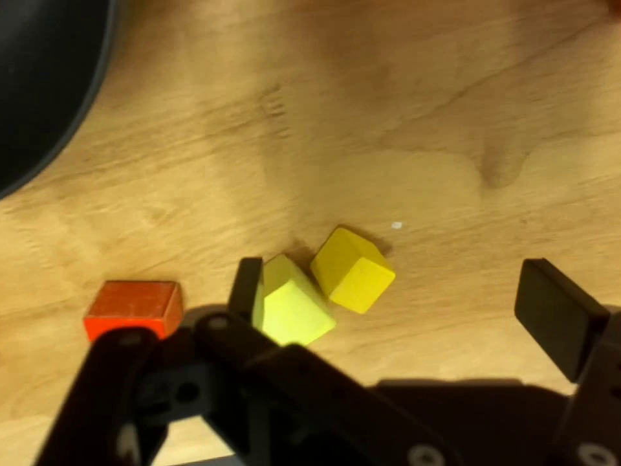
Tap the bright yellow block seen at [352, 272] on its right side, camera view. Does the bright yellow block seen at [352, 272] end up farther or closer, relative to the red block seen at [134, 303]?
closer

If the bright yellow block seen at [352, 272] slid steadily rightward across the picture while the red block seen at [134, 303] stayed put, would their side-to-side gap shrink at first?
no

